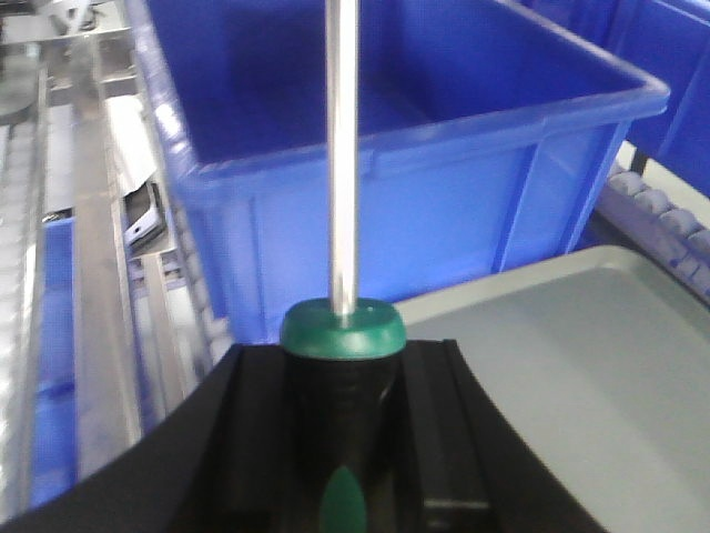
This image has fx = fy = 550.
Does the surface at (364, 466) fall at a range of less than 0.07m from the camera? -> Nope
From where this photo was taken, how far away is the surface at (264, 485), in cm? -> 7.8cm
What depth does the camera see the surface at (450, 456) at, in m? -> 0.080m
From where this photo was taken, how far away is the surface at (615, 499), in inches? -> 13.3in
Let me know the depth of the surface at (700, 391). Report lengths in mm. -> 394mm
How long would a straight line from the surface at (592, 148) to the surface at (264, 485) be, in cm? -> 41.5cm
